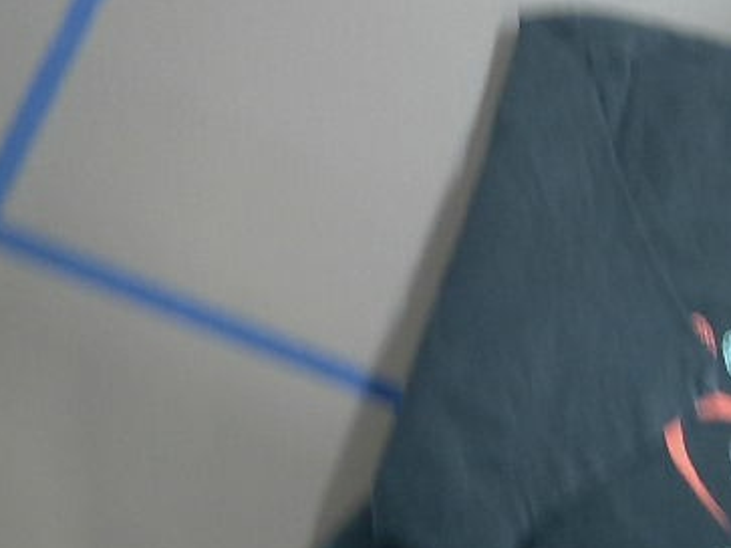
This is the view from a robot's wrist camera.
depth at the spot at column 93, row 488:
33 cm
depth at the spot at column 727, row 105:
48 cm
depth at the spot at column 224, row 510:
34 cm
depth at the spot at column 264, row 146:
39 cm
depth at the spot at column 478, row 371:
39 cm
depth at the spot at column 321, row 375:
37 cm
